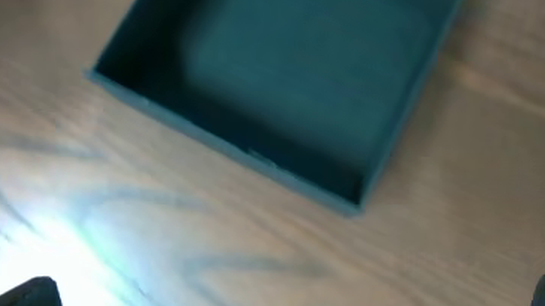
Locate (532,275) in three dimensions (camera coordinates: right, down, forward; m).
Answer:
(0.198, 0.093, 0.362)

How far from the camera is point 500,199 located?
0.37 metres

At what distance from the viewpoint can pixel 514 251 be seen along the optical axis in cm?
36.5

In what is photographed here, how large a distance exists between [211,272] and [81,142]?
14.3 centimetres

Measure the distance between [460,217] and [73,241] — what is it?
29.5 cm

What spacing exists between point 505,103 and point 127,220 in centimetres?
31.2

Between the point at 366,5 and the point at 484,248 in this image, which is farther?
the point at 366,5

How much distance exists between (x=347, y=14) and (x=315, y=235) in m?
0.18

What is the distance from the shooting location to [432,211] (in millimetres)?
371

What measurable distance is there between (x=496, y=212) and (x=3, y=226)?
0.38 m

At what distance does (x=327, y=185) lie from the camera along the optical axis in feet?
1.23

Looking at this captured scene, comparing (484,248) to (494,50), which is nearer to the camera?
(484,248)

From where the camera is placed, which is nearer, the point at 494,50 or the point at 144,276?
the point at 144,276

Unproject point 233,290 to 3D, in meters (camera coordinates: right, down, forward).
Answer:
(-0.028, 0.102, 0.364)

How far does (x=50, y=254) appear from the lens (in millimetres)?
370

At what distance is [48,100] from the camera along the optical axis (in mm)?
389

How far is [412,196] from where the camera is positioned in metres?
0.37

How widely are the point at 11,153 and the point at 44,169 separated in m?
0.03

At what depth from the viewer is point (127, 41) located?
1.077 feet

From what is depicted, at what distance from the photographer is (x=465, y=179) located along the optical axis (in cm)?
37.4

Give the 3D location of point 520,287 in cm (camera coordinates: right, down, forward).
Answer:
(18.8, 10.1, 36.1)
